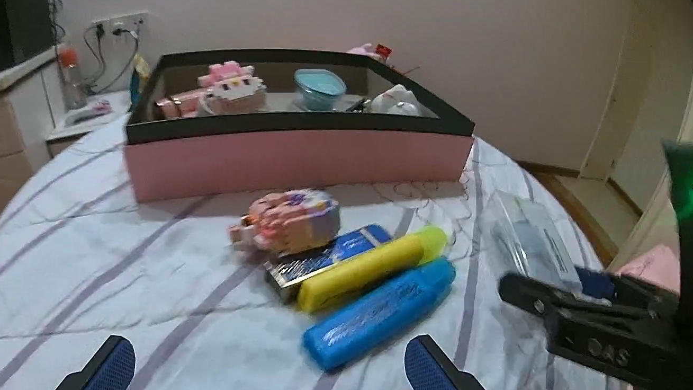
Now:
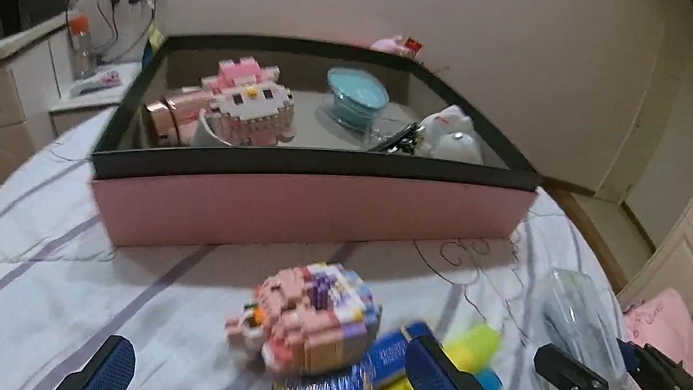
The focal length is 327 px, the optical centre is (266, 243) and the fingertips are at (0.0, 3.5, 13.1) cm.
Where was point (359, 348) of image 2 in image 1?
[326, 231]
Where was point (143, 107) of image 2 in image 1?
[152, 105]
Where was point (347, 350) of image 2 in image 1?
[315, 227]
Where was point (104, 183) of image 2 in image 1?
[136, 147]
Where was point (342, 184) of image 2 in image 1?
[305, 136]
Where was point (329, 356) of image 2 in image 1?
[302, 231]
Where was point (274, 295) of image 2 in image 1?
[261, 205]
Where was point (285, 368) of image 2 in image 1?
[271, 243]
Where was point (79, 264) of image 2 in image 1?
[111, 214]
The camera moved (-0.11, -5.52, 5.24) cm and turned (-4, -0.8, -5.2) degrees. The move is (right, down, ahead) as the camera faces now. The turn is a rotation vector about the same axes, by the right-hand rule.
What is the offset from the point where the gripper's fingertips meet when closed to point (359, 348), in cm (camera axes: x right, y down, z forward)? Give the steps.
Match in image 1: (326, 231)
Lens distortion: small
Corrected for the turn = (326, 231) rotated by (4, 0.8, 5.2) degrees = (333, 214)
Disparity in y = 214 - 348 = -134 px
Pixels from centre = 214 - 243 = -29 px
Depth = (focal length * move down - pixels from centre * move ahead) / disparity = (327 * (-5.52) - (-29) * 5.24) / (-134) = (-1805.04 - (-151.96)) / (-134) = -1653.08 / (-134) = 12.3 cm
Right of the camera ≈ 3.8 cm
Down from the camera ≈ 4.3 cm
From the fingertips = (right, down, depth) - fingertips = (3.8, 4.3, 12.3) - (0.0, 3.5, 13.1) = (3.8, 0.8, -0.8) cm
Would the fingertips close on that exact spot? maybe
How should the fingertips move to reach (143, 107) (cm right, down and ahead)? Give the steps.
Match in image 1: (152, 105)
Lens distortion: too large to triangulate
Depth ≈ 19.9 cm
Right of the camera ≈ -8.5 cm
Down from the camera ≈ -9.3 cm
From the fingertips = (right, down, depth) - fingertips = (-8.5, -9.3, 19.9) - (0.0, 3.5, 13.1) = (-8.5, -12.8, 6.8) cm
Would the fingertips close on that exact spot? no
